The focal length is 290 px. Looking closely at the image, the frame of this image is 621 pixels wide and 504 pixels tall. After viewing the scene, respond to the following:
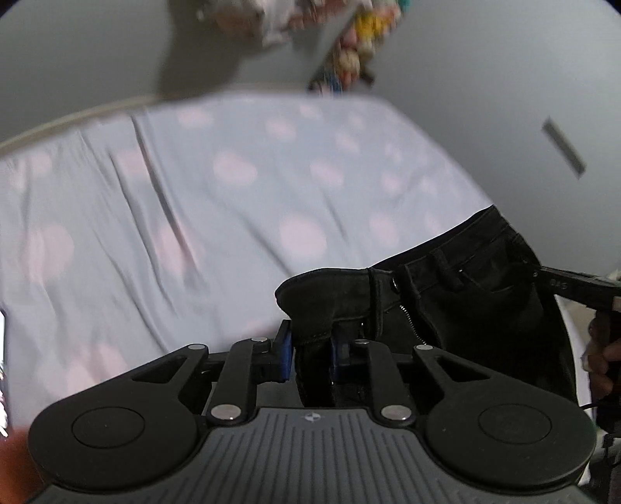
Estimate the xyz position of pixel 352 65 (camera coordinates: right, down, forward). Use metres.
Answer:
(0.277, -1.269, 1.600)

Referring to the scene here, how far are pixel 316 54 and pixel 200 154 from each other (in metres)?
1.683

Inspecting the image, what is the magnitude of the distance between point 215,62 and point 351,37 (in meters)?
0.945

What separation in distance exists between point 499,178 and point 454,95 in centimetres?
61.4

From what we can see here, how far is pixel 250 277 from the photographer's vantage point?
31.1cm

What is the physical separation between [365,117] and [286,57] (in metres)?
1.029

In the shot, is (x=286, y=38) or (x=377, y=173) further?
(x=286, y=38)

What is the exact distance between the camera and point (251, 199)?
0.375m

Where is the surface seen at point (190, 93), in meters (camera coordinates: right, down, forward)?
(-0.588, -0.806, 1.167)

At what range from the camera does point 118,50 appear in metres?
0.684

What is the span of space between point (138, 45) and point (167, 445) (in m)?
1.265

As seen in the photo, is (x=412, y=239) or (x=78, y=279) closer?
(x=78, y=279)

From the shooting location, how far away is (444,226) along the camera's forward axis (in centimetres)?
62.9

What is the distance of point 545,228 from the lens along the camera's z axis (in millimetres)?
1461

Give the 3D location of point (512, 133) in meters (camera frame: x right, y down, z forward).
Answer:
(1.272, -0.781, 1.372)

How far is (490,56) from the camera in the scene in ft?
3.967

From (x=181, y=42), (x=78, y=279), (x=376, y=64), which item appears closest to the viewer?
(x=78, y=279)

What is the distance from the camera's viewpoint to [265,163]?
432 millimetres

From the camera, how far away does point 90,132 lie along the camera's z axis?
0.296m

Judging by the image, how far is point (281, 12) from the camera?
85.0cm

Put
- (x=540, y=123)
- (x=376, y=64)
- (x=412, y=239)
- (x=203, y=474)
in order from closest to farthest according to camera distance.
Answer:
(x=203, y=474) < (x=412, y=239) < (x=540, y=123) < (x=376, y=64)

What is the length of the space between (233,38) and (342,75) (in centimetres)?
86.7

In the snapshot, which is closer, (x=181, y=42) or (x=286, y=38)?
(x=181, y=42)
